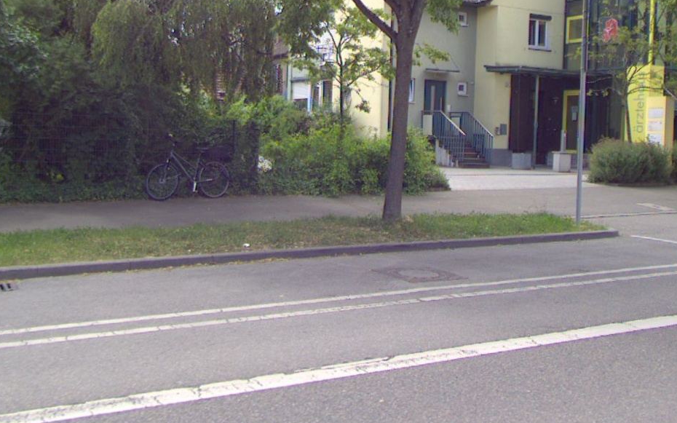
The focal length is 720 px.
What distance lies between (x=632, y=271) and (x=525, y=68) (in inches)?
844

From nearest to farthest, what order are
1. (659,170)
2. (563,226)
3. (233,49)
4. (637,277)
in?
(637,277) → (563,226) → (233,49) → (659,170)

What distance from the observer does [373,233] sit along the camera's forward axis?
10127mm

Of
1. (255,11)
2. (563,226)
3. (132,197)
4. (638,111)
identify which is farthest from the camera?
(638,111)

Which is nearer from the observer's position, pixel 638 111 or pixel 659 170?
pixel 659 170

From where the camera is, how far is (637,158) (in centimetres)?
2087

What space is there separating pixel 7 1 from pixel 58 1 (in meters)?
1.17

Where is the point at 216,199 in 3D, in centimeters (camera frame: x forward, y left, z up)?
(1297, 223, 21)

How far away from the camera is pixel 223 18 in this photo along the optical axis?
1372 cm

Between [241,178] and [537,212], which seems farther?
[241,178]

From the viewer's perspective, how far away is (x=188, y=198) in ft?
41.8

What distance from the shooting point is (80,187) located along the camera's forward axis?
12473mm

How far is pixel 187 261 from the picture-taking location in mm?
8304

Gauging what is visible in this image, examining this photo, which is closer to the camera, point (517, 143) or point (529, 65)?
point (529, 65)

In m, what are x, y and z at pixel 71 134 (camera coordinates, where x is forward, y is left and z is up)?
(12.49, 4.80, 1.32)

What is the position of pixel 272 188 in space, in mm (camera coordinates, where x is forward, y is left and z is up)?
(14588, 1354, 448)

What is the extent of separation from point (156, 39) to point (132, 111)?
1.75m

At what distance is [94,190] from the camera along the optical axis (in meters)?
12.6

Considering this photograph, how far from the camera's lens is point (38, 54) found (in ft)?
40.3

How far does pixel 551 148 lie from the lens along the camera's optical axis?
25889 mm

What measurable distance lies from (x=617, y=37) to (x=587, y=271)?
14124 millimetres

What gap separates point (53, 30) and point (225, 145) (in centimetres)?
426

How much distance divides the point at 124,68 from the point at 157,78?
8.31 feet
